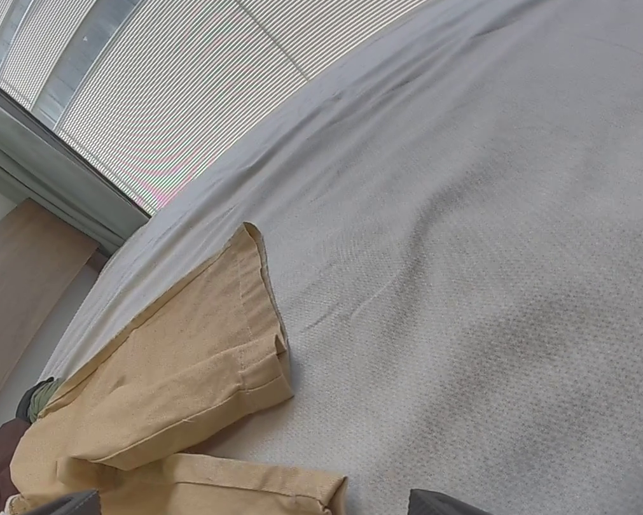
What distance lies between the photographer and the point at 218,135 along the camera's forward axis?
1.18 metres

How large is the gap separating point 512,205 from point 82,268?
4.891ft

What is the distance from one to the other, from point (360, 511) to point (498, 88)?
0.967 ft

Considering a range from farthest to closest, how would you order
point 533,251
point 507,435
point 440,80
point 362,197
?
point 440,80 > point 362,197 > point 533,251 > point 507,435

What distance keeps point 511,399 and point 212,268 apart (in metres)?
0.29

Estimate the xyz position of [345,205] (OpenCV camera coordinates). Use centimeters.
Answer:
(1.9, -4.0, 25.8)

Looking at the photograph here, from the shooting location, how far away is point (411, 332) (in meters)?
0.14

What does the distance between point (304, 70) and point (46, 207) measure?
1.14 m

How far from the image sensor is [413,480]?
94 millimetres

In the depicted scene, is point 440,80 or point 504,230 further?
point 440,80

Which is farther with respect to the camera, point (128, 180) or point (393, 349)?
point (128, 180)

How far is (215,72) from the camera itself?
105.6cm

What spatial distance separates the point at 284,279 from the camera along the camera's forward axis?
0.24 metres

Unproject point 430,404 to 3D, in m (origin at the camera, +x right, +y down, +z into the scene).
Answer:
(0.041, 0.050, 0.110)

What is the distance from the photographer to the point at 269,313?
21.1 cm

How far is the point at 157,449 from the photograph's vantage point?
0.14 metres

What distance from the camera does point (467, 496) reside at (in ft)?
0.27

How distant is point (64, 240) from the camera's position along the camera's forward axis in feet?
3.71

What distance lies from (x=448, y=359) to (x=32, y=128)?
5.089 feet

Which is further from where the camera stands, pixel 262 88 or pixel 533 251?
pixel 262 88

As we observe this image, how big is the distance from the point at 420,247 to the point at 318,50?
1116 millimetres

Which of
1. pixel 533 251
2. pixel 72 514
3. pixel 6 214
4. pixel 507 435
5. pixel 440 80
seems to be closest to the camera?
pixel 72 514

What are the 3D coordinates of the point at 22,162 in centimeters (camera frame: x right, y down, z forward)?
(-111.2, -43.8, 95.9)
